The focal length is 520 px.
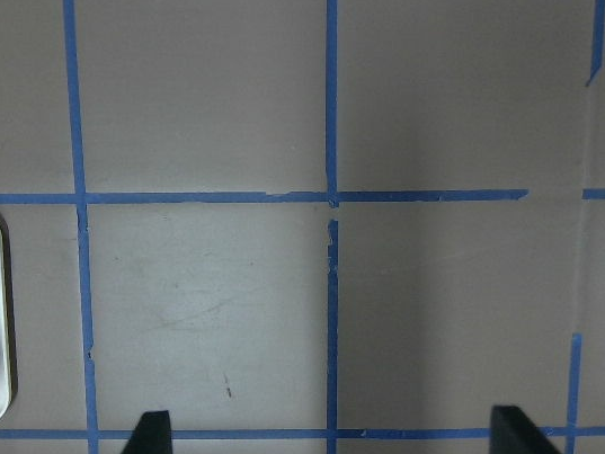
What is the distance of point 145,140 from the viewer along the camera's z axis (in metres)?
0.490

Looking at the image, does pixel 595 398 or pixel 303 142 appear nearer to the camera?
pixel 303 142

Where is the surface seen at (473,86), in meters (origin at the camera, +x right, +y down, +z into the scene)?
(0.159, -0.131, 0.492)

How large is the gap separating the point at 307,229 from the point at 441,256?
0.133m

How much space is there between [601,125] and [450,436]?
0.336 meters

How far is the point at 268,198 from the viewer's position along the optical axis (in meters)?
0.499

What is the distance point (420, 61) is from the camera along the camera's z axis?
488mm

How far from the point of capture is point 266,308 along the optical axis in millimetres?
512

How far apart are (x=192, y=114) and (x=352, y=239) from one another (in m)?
0.193

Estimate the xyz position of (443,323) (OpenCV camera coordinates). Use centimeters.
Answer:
(13.9, 9.6, 51.9)

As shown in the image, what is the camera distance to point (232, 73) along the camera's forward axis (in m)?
0.485

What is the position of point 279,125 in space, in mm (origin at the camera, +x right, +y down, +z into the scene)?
(-21, -95, 492)

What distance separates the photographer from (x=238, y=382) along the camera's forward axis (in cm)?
52.0

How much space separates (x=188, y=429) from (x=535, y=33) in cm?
50.8

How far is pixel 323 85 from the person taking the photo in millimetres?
488

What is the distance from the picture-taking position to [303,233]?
504 millimetres

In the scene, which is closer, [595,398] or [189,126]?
[189,126]

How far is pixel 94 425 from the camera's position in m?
0.522

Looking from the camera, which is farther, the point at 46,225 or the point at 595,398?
the point at 595,398

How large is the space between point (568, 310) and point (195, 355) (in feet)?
1.216

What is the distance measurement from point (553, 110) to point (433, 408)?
31.1 cm
